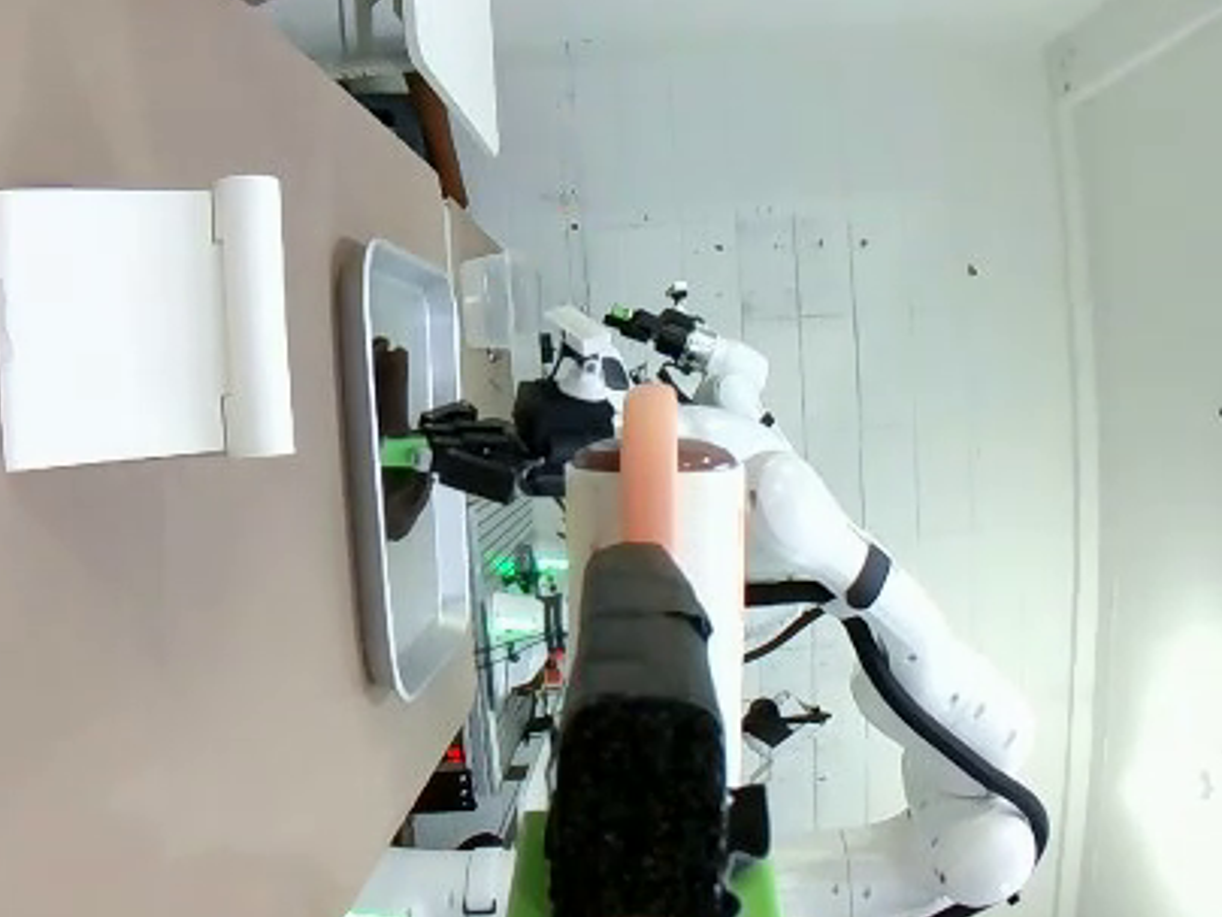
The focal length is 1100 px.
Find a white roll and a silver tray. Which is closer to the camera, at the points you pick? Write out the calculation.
White roll: pixel (258, 407), depth: about 39.9 cm
Silver tray: pixel (391, 600), depth: about 87.5 cm
Comparison: 39.9 < 87.5
Closer to the camera: white roll
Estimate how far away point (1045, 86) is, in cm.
354.5
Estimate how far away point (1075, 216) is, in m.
3.544
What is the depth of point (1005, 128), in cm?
359.7
